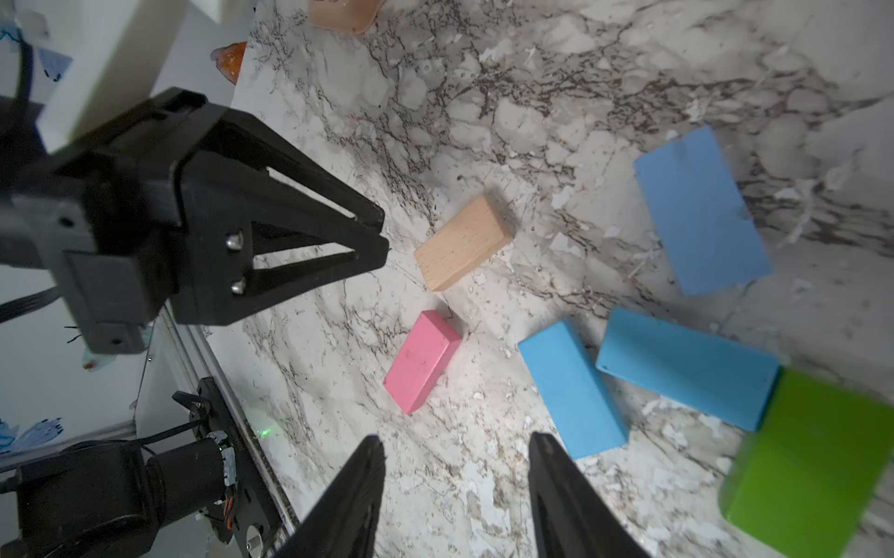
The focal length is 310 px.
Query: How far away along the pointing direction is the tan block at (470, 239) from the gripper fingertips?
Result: approx. 0.114 metres
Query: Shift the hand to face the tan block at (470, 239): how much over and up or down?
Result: right 0.011 metres and up 0.023 metres
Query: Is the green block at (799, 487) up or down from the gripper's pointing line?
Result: down
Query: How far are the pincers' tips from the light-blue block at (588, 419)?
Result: approx. 0.086 metres
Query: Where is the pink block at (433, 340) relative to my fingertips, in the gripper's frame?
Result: left 0.011 metres, down 0.034 metres and forward 0.098 metres
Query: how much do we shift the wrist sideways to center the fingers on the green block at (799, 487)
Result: right 0.124 metres
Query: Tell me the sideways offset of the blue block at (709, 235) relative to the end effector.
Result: right 0.104 metres
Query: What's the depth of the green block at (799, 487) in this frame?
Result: approx. 0.111 metres
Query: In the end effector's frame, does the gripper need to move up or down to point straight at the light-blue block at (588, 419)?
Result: down
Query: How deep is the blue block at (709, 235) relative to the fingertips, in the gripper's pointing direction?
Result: approx. 0.059 metres
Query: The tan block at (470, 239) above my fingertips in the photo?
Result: yes
